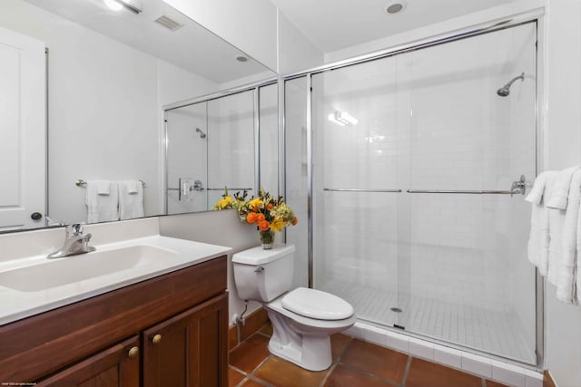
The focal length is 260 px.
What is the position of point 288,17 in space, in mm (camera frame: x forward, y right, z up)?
(2213, -19, 1490)

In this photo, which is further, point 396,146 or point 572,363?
point 396,146

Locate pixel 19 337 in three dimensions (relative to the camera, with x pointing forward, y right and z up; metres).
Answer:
(0.58, -0.60, -0.32)

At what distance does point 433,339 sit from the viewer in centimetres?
173

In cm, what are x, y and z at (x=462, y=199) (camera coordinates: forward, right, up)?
(223, 146, -5)

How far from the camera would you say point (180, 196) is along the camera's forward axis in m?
1.46

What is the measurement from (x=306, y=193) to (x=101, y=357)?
1.76 meters

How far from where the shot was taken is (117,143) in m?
1.17

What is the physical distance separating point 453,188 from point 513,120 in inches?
25.1

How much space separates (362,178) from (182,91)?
1780 millimetres

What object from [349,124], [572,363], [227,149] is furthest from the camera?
[349,124]

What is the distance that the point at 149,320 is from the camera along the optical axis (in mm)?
833

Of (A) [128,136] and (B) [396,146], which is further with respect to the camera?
(B) [396,146]

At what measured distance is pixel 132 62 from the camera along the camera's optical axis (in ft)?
4.01

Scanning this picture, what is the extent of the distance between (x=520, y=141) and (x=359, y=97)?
1.31 meters

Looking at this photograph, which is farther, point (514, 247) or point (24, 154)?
point (514, 247)

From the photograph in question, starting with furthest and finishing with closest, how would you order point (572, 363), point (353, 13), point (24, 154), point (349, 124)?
point (349, 124) > point (353, 13) > point (572, 363) > point (24, 154)

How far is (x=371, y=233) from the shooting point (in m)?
2.51

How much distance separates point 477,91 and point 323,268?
2.01 m

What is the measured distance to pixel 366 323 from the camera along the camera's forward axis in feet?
6.41

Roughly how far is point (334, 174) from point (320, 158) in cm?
26

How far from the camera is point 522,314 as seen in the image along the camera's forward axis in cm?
177

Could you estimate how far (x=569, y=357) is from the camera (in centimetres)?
114
